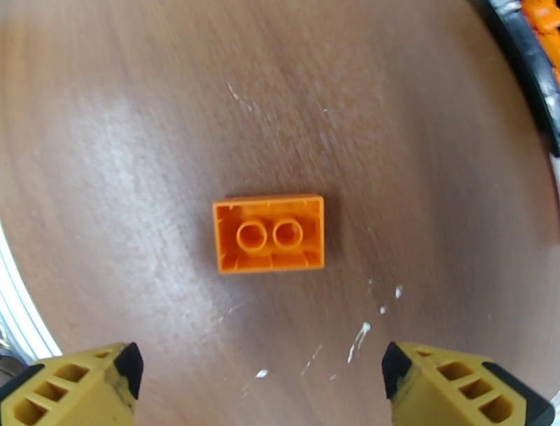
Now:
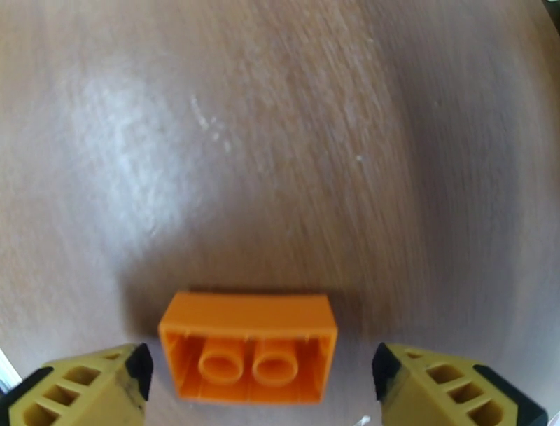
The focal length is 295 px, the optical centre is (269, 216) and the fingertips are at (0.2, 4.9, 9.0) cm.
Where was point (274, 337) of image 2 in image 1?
[285, 204]
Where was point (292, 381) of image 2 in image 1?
[299, 245]
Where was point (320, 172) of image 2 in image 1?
[303, 119]
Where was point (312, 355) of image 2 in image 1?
[311, 227]
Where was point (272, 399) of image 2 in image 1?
[288, 263]
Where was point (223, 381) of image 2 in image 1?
[253, 250]
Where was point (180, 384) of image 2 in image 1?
[223, 257]
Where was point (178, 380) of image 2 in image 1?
[221, 254]
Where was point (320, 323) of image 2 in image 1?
[312, 196]
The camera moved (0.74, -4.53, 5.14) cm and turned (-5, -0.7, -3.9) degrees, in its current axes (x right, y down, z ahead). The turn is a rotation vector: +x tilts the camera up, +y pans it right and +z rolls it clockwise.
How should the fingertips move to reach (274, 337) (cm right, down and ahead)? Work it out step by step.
Match in image 1: (285, 204)
Lens distortion: small
Corrected for the turn = (285, 204) rotated by (5, 0.7, 3.9) degrees = (290, 179)
Parallax in y = 179 - 337 = -158 px
Pixels from centre = 179 - 216 = -37 px
Depth = (focal length * move down - pixels from centre * move ahead) / parallax = (295 * (-4.53) - (-37) * 5.14) / (-158) = (-1336.35 - (-190.18)) / (-158) = -1146.17 / (-158) = 7.3 cm
Right of the camera ~ 0.1 cm
Down from the camera ~ 3.2 cm
From the fingertips = (right, down, depth) - fingertips = (0.1, 3.2, 7.3) - (0.2, 4.9, 9.0) = (-0.1, -1.7, -1.7) cm
Is that point where the fingertips would close? no
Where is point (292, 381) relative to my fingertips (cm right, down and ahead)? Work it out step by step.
Match in image 1: (299, 245)
Lens distortion: too large to triangulate
Depth ~ 8.4 cm
Right of the camera ~ 0.7 cm
Down from the camera ~ 5.4 cm
From the fingertips = (right, down, depth) - fingertips = (0.7, 5.4, 8.4) - (0.2, 4.9, 9.0) = (0.5, 0.5, -0.6) cm
Is that point where the fingertips would close? yes
